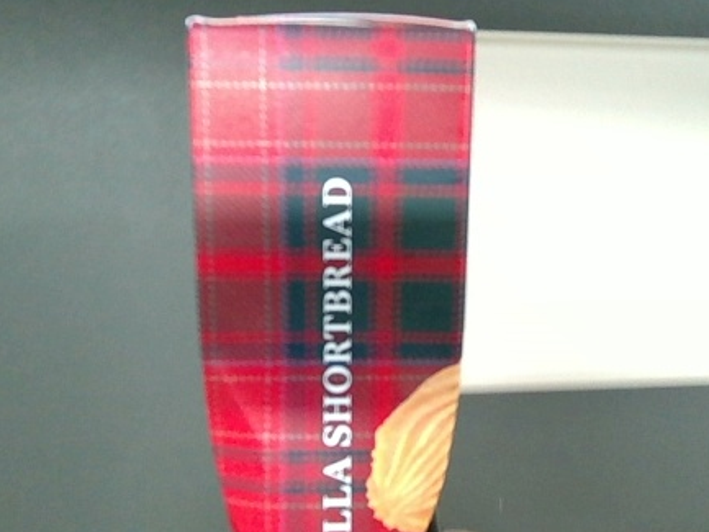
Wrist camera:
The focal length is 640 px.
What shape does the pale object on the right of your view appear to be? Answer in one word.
Rectangular
How far off is the spot at (x=668, y=213) from whoever took this picture?
488 mm.
camera distance: the point at (x=532, y=460) less than the point at (x=388, y=454)? (Y/N)
N.
What depth would a depth sensor at the camera report for the cookie box at (x=333, y=336)?
96 mm.
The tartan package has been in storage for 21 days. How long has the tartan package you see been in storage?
21 days
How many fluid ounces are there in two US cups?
16 fluid ounces
What distance is there between the cookie box at (x=333, y=336) and the spot at (x=668, y=213)?
469 mm.
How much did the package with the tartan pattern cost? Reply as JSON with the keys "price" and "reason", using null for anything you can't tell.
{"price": null, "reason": "The photo doesn't show what it cost."}
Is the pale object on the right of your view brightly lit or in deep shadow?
Brightly lit, almost washed out
